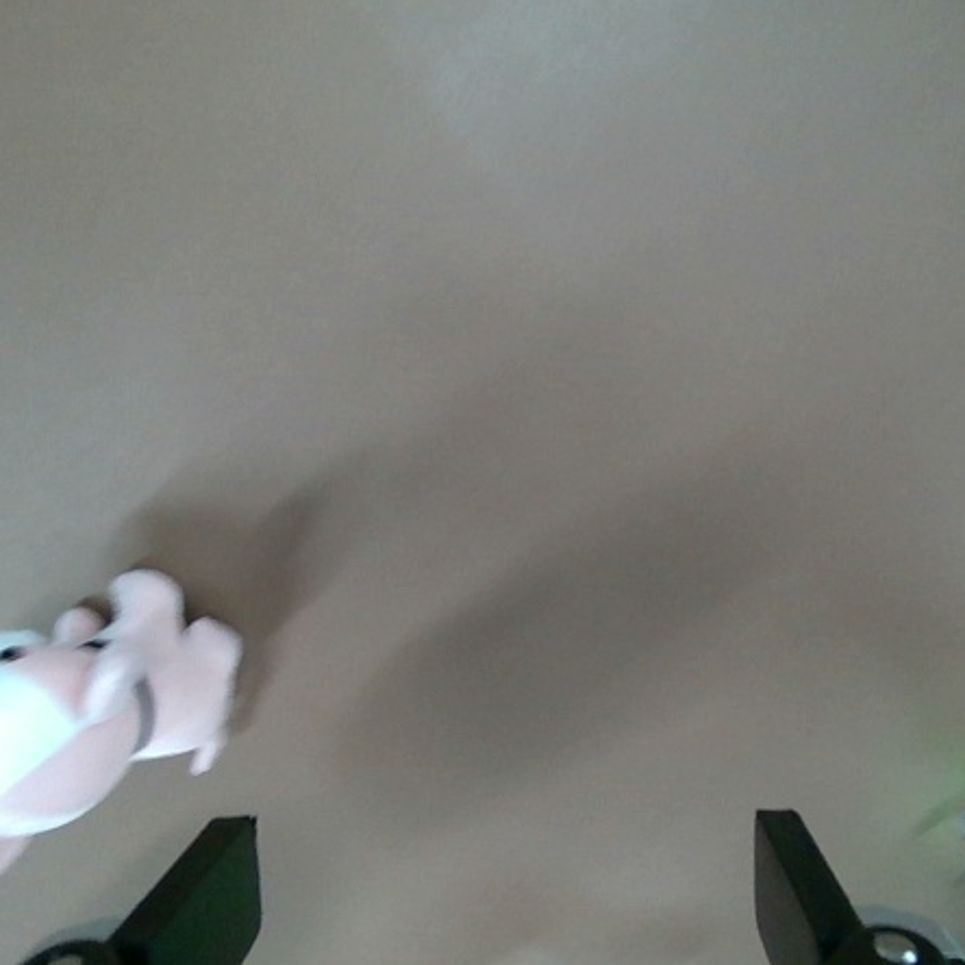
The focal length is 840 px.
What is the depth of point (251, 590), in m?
0.569
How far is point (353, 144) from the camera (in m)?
0.465
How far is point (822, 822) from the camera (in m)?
0.680
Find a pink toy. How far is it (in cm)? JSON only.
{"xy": [27, 727], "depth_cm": 42.2}
